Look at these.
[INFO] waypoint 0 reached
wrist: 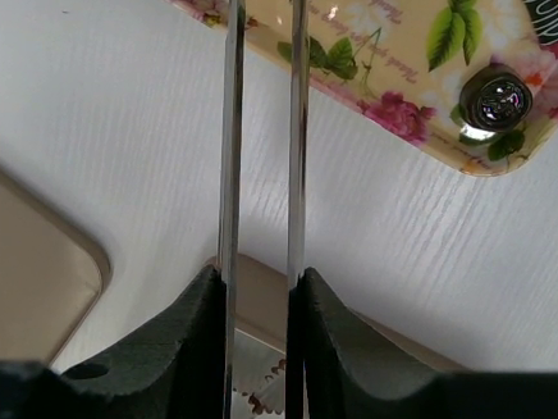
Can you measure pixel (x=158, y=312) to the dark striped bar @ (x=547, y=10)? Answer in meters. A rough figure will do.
0.24
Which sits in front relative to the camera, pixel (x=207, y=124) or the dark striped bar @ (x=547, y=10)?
dark striped bar @ (x=547, y=10)
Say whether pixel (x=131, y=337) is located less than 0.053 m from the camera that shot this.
no
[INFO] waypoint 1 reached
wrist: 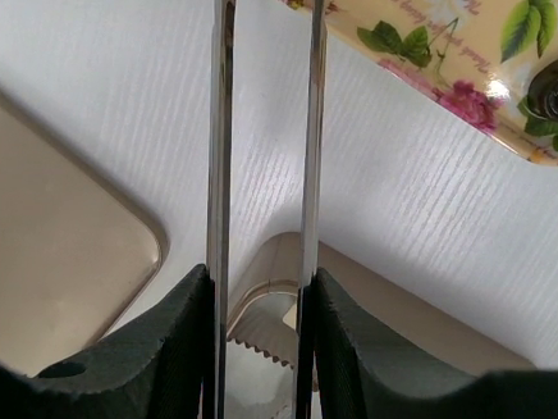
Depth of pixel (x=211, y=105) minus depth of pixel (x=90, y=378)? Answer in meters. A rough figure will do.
0.18
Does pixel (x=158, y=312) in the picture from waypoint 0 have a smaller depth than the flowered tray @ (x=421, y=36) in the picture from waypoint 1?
no
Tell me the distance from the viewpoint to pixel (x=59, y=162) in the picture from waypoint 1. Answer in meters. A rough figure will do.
0.27
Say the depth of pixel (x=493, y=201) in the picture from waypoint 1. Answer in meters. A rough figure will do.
0.25
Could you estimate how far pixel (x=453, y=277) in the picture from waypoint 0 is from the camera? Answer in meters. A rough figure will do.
0.26
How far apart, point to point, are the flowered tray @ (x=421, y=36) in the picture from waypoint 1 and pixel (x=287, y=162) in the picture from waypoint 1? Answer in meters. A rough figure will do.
0.09
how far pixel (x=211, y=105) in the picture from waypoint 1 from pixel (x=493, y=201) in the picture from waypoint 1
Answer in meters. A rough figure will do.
0.15
